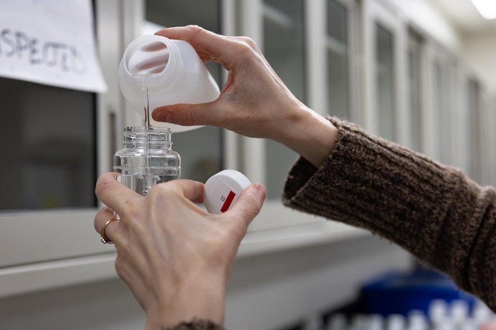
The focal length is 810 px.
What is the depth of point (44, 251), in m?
0.912
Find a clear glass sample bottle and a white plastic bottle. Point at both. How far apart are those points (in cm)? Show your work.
Clear glass sample bottle: at (146, 159), depth ~ 71.9 cm
White plastic bottle: at (163, 76), depth ~ 70.6 cm
Offset in the image plane ~ 7.4 cm
Depth offset = 71.9 - 70.6 = 1.3 cm
Straight-line distance = sqrt(offset in the image plane**2 + depth offset**2) = sqrt(7.4**2 + 1.3**2) = 7.5 cm
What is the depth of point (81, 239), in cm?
96.6
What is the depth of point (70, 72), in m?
0.944
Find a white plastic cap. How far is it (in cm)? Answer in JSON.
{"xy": [224, 190], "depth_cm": 70.6}
